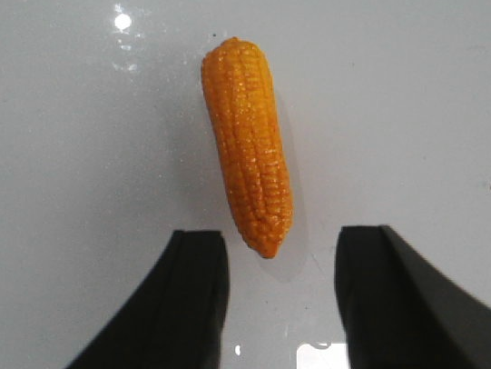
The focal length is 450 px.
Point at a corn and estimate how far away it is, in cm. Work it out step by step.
Position in the image: (237, 82)
Edges: (227, 40), (275, 253)
Size in pixels = sqrt((275 - 227)^2 + (253 - 40)^2) = 218 px
Real size ≈ 13.3 cm
Distance = focal length * real size / size in pixels = 450 * 13.3 / 218 = 27.5 cm
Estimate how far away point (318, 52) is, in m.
0.32
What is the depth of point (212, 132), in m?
0.30
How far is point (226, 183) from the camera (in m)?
0.27
